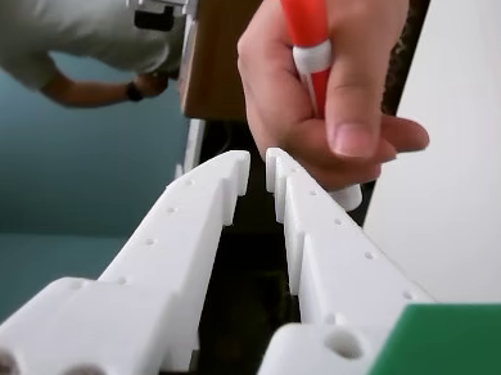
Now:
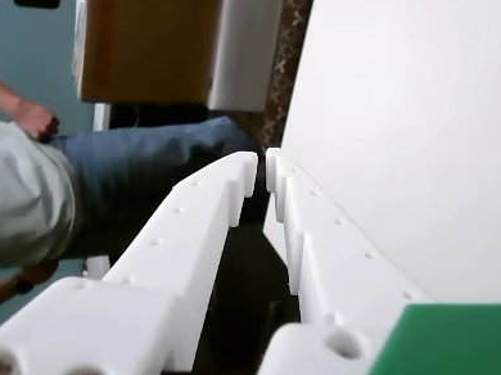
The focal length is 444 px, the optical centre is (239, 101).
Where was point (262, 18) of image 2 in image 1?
hidden
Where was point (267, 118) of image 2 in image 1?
hidden
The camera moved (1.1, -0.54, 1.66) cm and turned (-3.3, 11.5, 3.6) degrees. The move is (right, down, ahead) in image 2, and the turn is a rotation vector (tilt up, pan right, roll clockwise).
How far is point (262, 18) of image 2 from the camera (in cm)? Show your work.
Same point in image 1: hidden, so can't triangulate
Depth by eye ~ 92.3 cm
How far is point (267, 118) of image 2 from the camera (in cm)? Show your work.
Same point in image 1: hidden, so can't triangulate
Depth by eye ~ 94.8 cm
